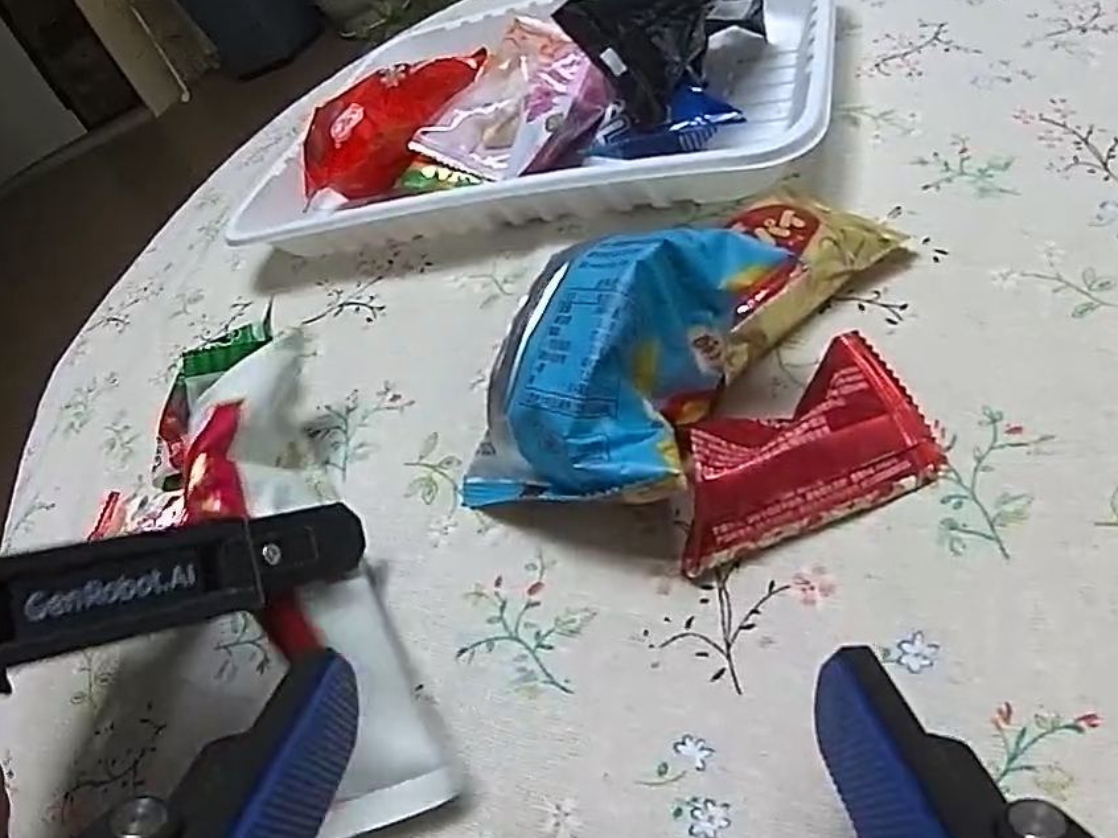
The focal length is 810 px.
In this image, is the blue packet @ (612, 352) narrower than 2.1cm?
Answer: no
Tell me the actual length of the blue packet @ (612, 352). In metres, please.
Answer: 0.075m
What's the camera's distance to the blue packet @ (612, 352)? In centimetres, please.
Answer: 18.6cm
